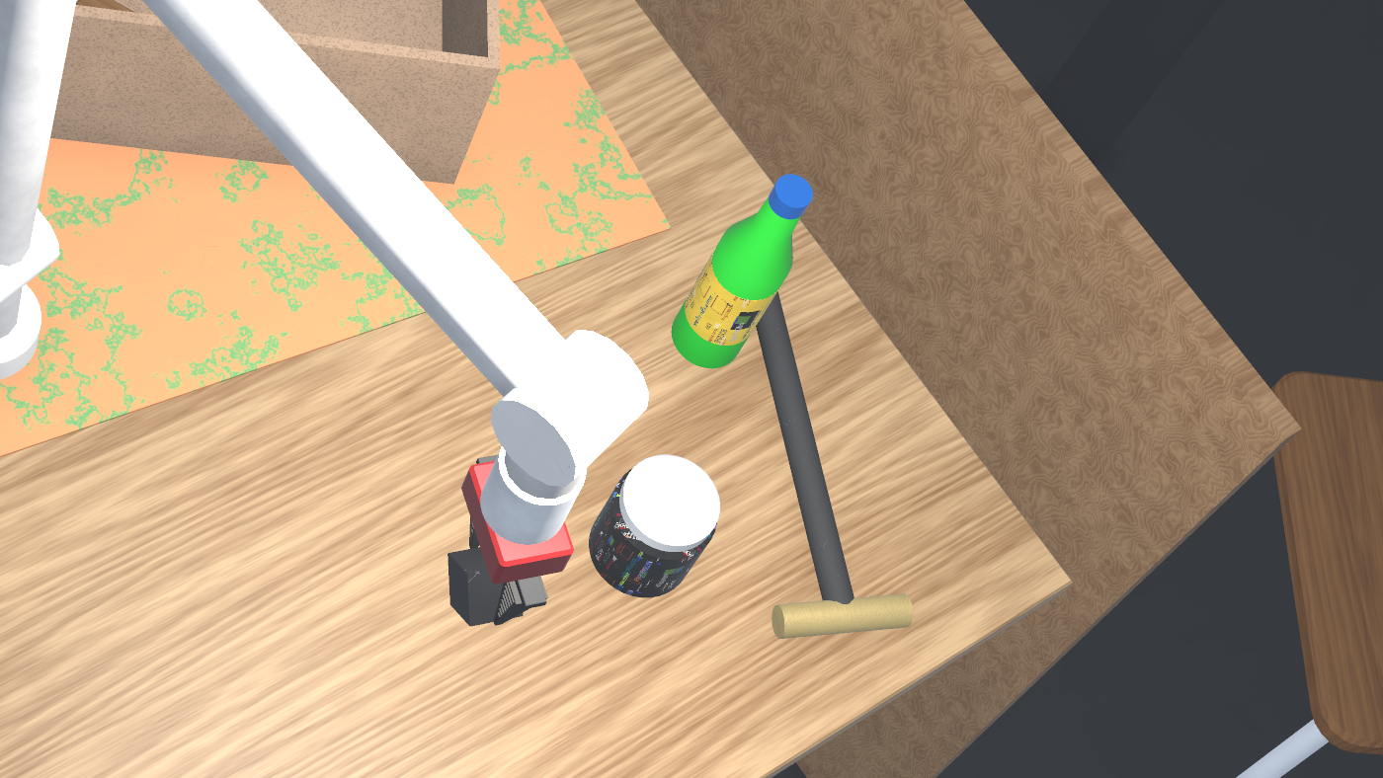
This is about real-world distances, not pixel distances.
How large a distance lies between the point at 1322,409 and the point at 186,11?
176.1 centimetres

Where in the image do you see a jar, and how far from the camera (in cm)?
(654, 526), 206.0 cm

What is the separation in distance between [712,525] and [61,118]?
605 millimetres

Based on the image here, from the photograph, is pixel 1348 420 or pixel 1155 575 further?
pixel 1155 575

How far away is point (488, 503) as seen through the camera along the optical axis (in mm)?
1693

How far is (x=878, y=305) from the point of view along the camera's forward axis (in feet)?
8.583

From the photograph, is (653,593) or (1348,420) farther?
(1348,420)

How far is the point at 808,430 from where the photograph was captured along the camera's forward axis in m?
2.227

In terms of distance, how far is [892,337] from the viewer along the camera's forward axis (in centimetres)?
262.0

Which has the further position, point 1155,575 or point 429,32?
point 1155,575

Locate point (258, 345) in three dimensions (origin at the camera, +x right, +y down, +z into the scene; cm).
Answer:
(-33.9, -3.4, 214.4)

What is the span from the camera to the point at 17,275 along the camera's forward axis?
6.427ft

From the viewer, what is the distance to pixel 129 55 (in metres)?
2.084

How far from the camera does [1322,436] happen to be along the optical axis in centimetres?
298.9

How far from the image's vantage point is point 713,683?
6.966 feet

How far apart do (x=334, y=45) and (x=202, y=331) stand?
0.247 metres

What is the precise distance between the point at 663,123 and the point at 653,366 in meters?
0.241

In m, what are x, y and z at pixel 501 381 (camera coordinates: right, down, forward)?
(-0.110, -0.004, 1.593)
